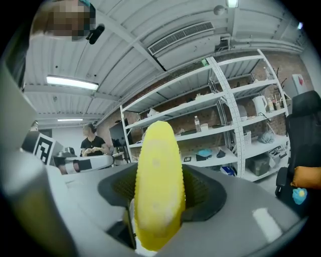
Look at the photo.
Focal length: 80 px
camera-to-point (162, 60) distance: 1.2 m
depth order point (154, 73) vs point (218, 83) - farther: point (154, 73)
3D dist point (111, 143) to point (154, 73): 3.6 m
distance from camera to point (128, 101): 2.5 m
depth of point (111, 143): 3.3 m
